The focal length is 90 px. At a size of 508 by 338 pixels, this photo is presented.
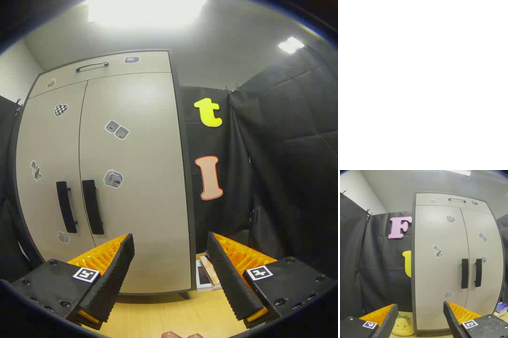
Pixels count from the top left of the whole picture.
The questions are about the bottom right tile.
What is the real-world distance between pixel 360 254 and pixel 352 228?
0.364m

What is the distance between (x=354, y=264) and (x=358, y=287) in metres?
0.297

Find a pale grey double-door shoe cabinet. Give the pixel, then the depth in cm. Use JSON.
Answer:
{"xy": [437, 269], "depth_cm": 40.1}

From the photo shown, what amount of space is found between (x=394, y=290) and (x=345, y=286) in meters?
0.549

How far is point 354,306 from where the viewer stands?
1.819ft

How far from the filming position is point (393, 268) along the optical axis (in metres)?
0.940

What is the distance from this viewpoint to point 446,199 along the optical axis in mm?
476

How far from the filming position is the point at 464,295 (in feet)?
1.251

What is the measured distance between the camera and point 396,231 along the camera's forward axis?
3.477ft

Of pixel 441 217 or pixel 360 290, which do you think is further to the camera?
pixel 360 290

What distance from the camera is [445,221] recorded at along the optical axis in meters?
0.441

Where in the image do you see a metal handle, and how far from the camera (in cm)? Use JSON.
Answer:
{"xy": [457, 199], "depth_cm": 47.9}

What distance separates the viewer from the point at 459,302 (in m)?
0.376

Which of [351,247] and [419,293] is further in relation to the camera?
[351,247]

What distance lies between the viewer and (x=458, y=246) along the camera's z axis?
419 mm

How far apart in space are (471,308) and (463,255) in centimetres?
35.2

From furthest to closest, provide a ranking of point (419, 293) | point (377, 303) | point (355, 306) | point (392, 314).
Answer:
1. point (377, 303)
2. point (355, 306)
3. point (419, 293)
4. point (392, 314)

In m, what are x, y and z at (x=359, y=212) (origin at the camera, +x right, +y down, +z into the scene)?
(-0.806, -0.624, 0.813)

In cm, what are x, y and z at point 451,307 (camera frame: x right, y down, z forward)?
(4.7, 9.9, 12.0)

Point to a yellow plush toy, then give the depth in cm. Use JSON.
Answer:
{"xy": [403, 327], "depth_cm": 40.5}
